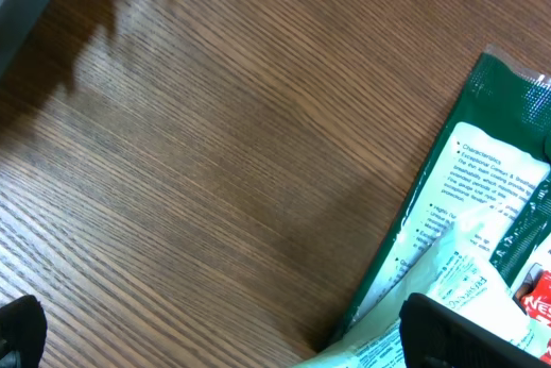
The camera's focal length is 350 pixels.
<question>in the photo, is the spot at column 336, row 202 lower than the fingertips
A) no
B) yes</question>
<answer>A</answer>
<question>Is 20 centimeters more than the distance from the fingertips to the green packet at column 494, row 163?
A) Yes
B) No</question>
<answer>A</answer>
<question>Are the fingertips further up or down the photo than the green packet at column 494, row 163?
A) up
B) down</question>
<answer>B</answer>
